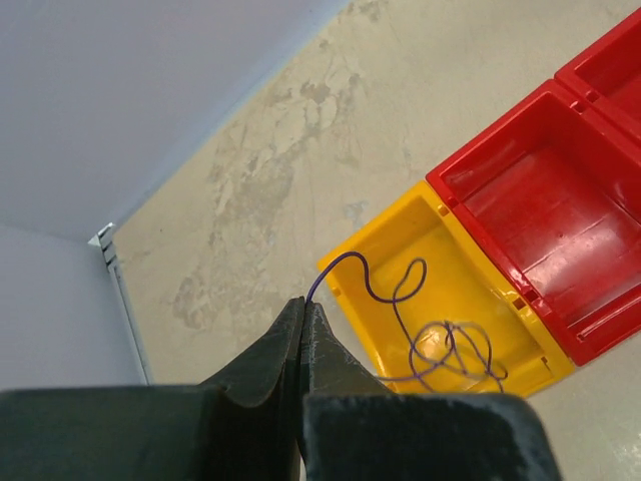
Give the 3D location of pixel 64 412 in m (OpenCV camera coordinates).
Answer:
(-0.022, 0.014, 0.032)

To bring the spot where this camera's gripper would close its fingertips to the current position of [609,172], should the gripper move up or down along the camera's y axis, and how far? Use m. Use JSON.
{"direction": "up", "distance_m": 0.079}

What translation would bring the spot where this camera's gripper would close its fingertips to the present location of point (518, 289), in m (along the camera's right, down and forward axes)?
(0.142, 0.007, 0.123)

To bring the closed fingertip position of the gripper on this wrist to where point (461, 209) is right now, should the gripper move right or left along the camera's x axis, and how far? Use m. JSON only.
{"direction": "right", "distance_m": 0.113}

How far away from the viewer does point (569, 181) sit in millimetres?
341

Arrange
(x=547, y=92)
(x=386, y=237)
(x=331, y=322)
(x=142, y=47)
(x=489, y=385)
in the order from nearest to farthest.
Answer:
(x=547, y=92)
(x=489, y=385)
(x=386, y=237)
(x=331, y=322)
(x=142, y=47)

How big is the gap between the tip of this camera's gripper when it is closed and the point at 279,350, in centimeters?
5.5

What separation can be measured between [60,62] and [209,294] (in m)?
0.322

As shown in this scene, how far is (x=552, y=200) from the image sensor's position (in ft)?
1.130

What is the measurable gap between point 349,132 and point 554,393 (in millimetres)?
334

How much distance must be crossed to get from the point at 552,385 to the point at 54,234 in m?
0.711

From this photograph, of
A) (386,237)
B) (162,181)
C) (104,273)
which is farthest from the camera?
(104,273)

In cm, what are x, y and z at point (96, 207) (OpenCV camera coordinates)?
(-37.1, -5.8, 62.4)

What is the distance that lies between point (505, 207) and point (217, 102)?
0.424 m

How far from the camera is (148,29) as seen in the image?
0.461 m

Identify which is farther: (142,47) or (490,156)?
(142,47)

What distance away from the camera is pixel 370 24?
487 mm

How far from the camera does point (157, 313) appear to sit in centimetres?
54.5

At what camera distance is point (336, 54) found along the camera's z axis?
50.0 cm

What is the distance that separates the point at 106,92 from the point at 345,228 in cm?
35.4

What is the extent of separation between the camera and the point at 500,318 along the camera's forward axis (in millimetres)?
342

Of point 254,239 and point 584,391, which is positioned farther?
point 254,239

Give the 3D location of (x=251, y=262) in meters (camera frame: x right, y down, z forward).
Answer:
(-0.093, 0.023, 0.487)

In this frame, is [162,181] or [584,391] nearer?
[584,391]

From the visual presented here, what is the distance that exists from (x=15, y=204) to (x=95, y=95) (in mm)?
214

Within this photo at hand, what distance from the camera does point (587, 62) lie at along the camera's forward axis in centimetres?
28.6

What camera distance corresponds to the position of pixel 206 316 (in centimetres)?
50.1
